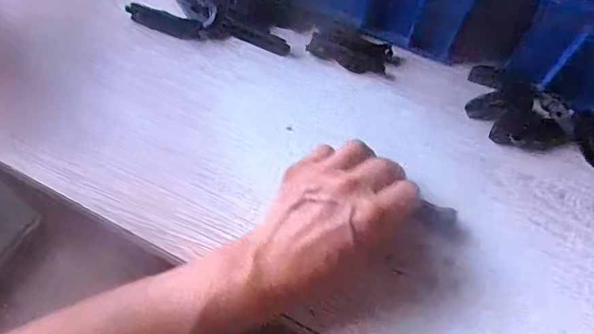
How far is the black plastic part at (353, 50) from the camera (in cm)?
46.2
